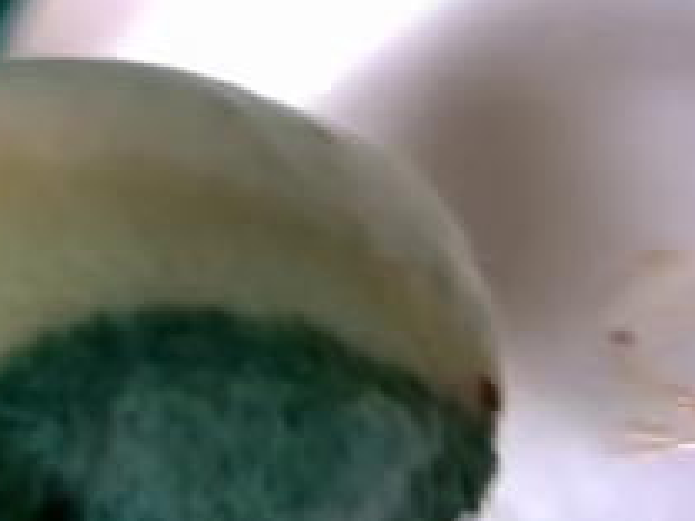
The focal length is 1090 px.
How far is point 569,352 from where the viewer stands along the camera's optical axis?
0.162 meters

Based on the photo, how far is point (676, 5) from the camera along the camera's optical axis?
0.147m

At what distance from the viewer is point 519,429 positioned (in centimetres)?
16.7

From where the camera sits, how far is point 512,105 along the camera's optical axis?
0.517 ft

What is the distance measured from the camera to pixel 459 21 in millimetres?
157

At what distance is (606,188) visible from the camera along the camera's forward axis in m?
0.155

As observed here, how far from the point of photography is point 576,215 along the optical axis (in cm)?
15.7

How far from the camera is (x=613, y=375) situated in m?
0.160

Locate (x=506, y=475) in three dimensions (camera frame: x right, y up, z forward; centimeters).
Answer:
(2.1, -3.1, 16.9)

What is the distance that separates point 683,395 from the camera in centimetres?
15.8

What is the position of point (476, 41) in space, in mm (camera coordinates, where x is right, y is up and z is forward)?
(16, 30, 157)
